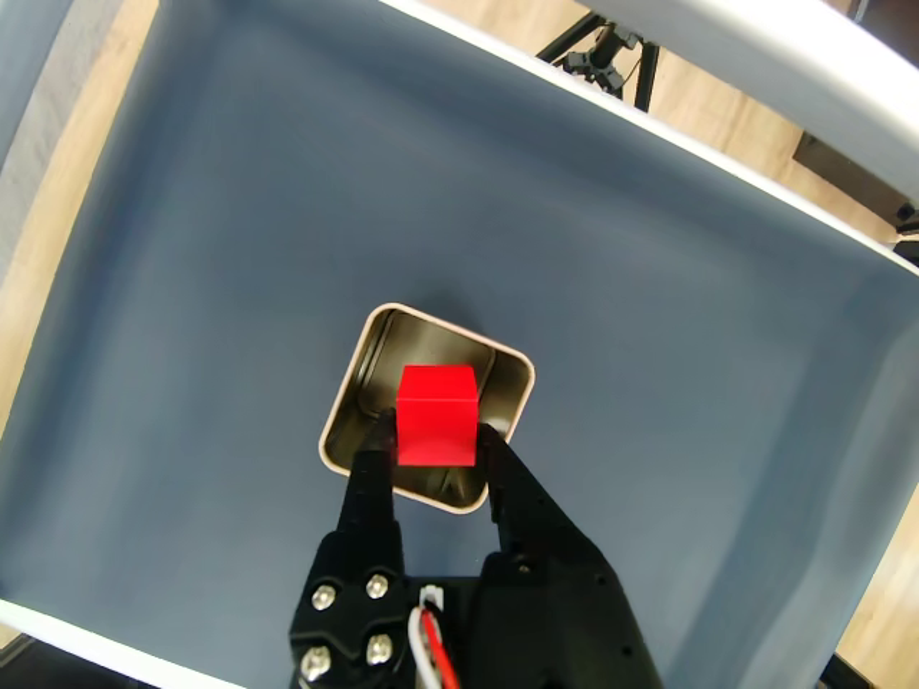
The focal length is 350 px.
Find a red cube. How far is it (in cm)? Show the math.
Location: (435, 414)
Edges: (437, 365), (437, 467)
Span in the image = 467 - 365 = 102 px
Physical span ≈ 4.3 cm
Distance = focal length · physical span / span in the image = 350 · 4.3 / 102 = 14.8 cm
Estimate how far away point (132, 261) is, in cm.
23.2
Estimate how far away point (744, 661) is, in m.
0.258
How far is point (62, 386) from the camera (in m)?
0.230
